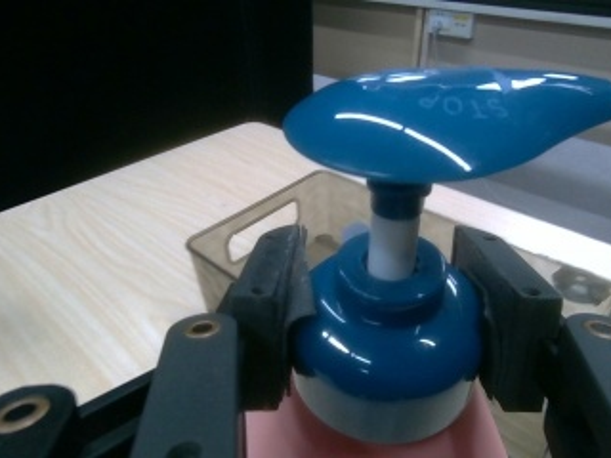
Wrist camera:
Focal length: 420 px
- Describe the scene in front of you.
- Your black gripper is holding a pump bottle by its blue and white cap, with the pink body below. Behind it, a translucent brownish basket sits on a light wood-grain table. The background has a dark area on the left and a beige wall with an outlet at the top.
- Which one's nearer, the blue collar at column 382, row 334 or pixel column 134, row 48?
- the blue collar at column 382, row 334
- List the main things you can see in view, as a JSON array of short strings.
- ["blue and white pump dispenser top", "pink bottle body", "black gripper fingers", "translucent plastic basket", "light wood-grain table", "wall outlet"]
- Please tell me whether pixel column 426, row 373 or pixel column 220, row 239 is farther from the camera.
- pixel column 220, row 239
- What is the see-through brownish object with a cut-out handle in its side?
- It is a plastic basket or bin.
